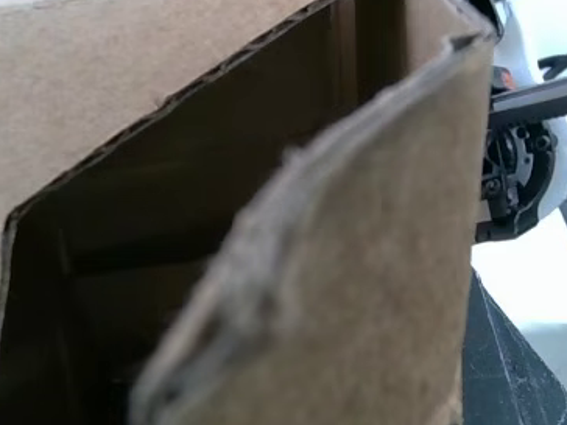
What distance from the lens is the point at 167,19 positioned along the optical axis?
0.06 metres

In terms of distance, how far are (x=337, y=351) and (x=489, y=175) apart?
6.50 inches

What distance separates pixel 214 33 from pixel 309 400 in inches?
1.39

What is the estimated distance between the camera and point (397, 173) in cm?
6.1

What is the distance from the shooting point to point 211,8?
58mm

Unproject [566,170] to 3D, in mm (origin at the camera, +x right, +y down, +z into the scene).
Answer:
(103, -15, 215)

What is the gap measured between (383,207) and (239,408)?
22mm

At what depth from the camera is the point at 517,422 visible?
63mm

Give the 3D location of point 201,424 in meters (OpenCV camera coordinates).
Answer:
(-0.006, 0.017, 0.050)

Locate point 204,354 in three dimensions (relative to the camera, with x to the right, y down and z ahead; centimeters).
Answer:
(-0.6, 1.1, 5.0)

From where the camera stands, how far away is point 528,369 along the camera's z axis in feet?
0.23

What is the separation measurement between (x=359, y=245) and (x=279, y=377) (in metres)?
0.01

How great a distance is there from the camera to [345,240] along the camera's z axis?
57mm

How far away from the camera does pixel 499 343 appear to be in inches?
2.84

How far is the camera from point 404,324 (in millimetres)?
60

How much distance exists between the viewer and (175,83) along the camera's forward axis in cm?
5.9
